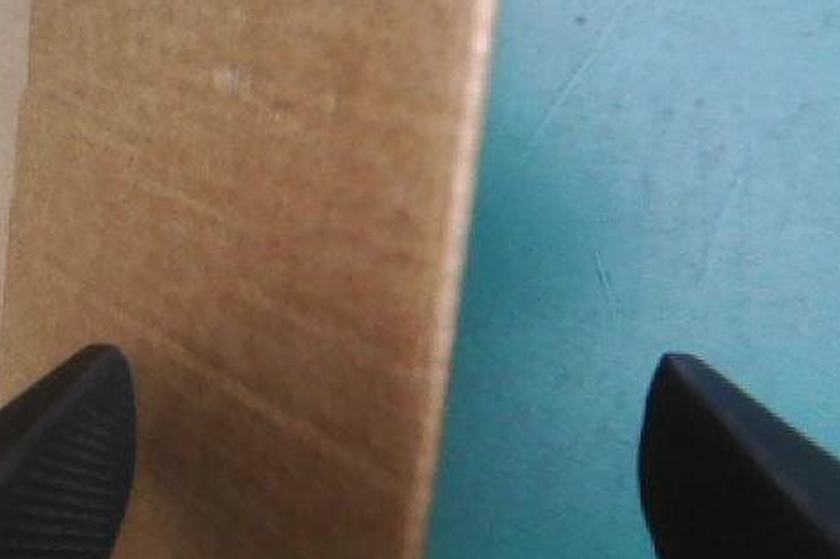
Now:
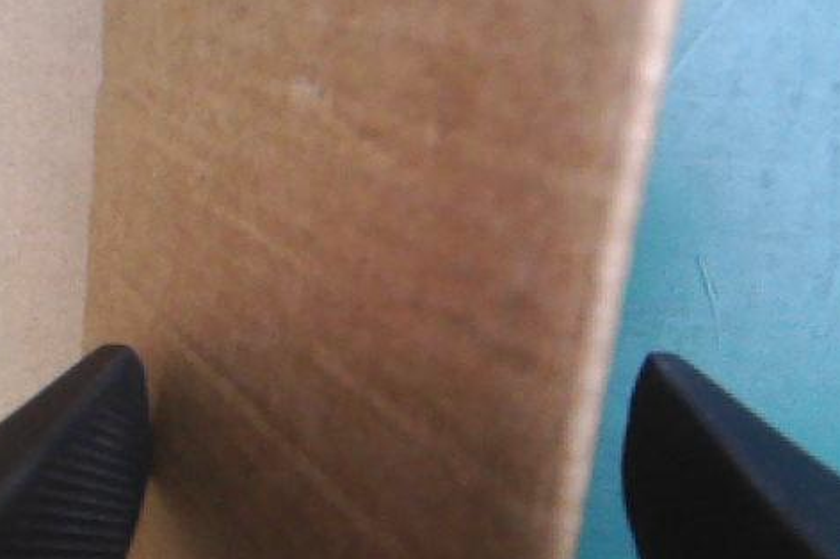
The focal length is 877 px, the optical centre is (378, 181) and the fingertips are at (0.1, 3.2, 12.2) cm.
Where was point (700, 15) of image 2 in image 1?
[586, 42]
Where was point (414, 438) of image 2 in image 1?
[322, 337]
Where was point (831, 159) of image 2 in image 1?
[699, 163]
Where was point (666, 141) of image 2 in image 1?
[562, 148]
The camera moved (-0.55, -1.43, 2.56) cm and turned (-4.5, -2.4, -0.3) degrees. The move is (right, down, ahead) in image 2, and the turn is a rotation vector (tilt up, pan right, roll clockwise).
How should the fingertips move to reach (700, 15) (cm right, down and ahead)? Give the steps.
Same point in image 1: (586, 42)
Lens distortion: small
Without the rotation = (586, 42) rotated by (4.5, 2.4, 0.3) degrees = (630, -30)
Disparity in x = 630 - 700 = -70 px
Pixels from centre = 630 - 378 = 252 px
Depth = (focal length × move right - pixels from centre × move ahead) / disparity = (877 × (-0.55) - 252 × 2.56) / (-70) = (-482.35 - 645.12) / (-70) = -1127.47 / (-70) = 16.1 cm
Right of the camera = (x - centre x) × depth / focal length = (700 - 378) × 16.1 / 877 = 5.9 cm
Down from the camera = (y - centre y) × depth / focal length = (15 - 181) × 16.1 / 877 = -3.0 cm
Offset = (right, down, depth) - fingertips = (5.9, -3.0, 16.1) - (0.1, 3.2, 12.2) = (5.8, -6.2, 3.9) cm
Between the fingers? no
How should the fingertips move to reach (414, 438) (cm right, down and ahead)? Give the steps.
Same point in image 1: (322, 337)
Lens distortion: small
Without the rotation = (322, 337) rotated by (4.5, 2.4, 0.3) degrees = (359, 266)
Disparity in y = 266 - 438 = -172 px
Pixels from centre = 266 - 181 = 85 px
Depth = (focal length × move down - pixels from centre × move ahead) / disparity = (877 × (-1.43) - 85 × 2.56) / (-172) = (-1254.11 - 217.6) / (-172) = -1471.71 / (-172) = 8.6 cm
Right of the camera = (x - centre x) × depth / focal length = (414 - 378) × 8.6 / 877 = 0.4 cm
Down from the camera = (y - centre y) × depth / focal length = (438 - 181) × 8.6 / 877 = 2.5 cm
Offset = (right, down, depth) - fingertips = (0.4, 2.5, 8.6) - (0.1, 3.2, 12.2) = (0.3, -0.7, -3.6) cm
Between the fingers? no
